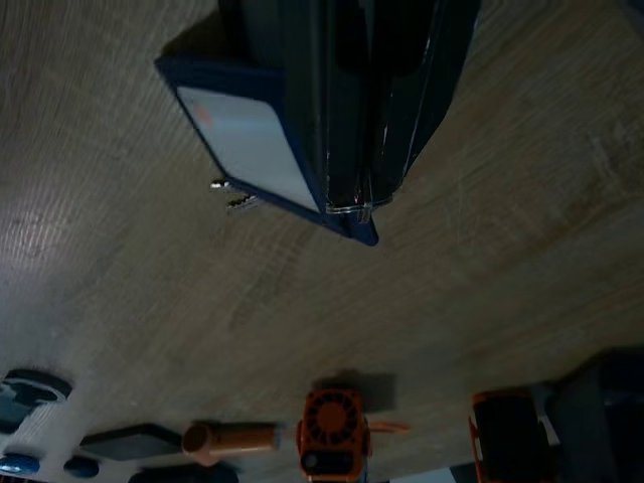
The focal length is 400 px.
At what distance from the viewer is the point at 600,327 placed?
12.38 inches

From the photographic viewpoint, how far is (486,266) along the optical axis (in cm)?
26.4

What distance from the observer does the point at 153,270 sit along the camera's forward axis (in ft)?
0.91

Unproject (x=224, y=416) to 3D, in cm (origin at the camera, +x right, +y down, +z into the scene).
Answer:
(-13.7, 20.9, 49.1)

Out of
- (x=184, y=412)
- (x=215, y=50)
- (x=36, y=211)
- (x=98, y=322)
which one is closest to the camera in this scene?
(x=215, y=50)

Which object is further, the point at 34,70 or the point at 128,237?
the point at 128,237

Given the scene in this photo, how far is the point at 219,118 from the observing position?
0.555 ft

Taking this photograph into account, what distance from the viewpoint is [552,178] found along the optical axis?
21.1 centimetres

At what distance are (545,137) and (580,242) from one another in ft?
0.28

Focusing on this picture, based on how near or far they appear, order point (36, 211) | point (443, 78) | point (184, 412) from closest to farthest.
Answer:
point (443, 78)
point (36, 211)
point (184, 412)

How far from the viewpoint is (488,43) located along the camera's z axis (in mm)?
162

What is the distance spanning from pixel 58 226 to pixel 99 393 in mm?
297

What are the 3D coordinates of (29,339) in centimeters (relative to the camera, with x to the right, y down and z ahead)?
(-28.7, 8.6, 36.4)

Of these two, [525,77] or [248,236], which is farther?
[248,236]

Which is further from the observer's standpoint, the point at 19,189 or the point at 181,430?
the point at 181,430

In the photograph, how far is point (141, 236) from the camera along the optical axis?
0.829ft

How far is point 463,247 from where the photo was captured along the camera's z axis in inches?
9.89

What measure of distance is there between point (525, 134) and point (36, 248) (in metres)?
0.31

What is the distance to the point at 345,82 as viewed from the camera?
6.2 cm

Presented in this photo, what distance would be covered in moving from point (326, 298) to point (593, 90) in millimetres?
200

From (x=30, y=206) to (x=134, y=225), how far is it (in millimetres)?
61

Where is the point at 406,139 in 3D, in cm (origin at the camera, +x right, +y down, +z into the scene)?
(1.3, -2.0, 7.4)

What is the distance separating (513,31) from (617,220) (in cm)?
13.7
